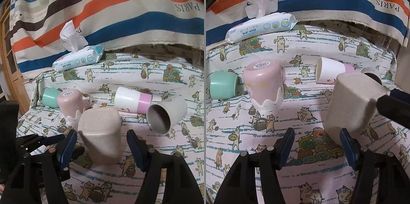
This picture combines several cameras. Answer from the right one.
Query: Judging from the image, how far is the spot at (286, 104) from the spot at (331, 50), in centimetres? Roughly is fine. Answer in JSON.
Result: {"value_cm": 22}
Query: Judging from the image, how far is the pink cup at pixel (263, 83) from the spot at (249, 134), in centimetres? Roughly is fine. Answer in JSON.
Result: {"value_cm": 10}
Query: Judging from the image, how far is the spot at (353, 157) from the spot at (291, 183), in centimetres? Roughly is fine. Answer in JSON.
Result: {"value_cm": 10}
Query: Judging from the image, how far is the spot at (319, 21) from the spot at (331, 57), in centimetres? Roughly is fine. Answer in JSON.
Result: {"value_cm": 22}
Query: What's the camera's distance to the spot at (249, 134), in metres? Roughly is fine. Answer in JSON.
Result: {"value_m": 0.15}
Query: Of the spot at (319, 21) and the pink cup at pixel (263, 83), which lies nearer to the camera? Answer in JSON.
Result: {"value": "pink cup at pixel (263, 83)"}
